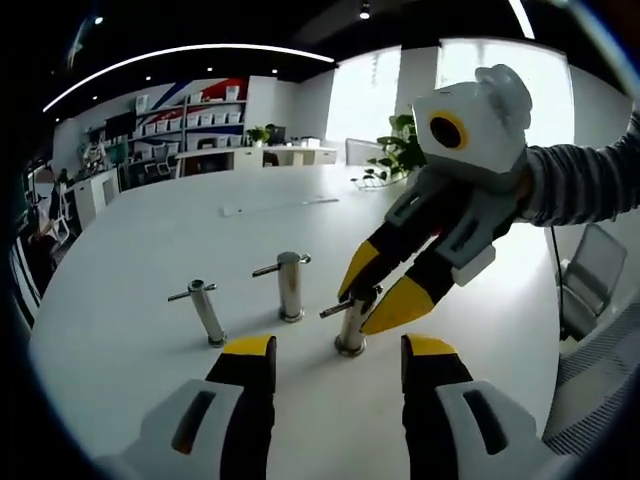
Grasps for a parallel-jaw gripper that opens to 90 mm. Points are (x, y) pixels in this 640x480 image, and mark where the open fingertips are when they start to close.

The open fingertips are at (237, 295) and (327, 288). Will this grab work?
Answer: Yes

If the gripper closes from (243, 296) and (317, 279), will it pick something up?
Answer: Yes

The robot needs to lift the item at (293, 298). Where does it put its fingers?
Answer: [[270, 282], [307, 295]]

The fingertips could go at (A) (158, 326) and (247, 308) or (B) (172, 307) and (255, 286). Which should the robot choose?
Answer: A

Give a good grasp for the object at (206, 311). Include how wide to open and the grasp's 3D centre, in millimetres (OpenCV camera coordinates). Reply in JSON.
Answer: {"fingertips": [[183, 301], [234, 333]], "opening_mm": 61, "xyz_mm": [-99, 56, 136]}

